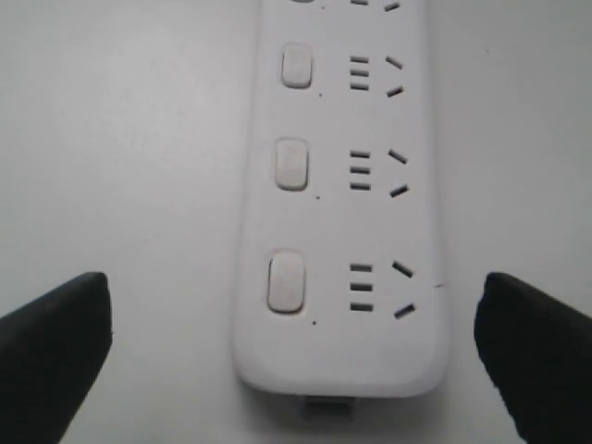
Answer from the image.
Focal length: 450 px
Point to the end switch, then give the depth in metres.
[285, 282], 0.146 m

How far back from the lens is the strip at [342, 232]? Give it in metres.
0.155

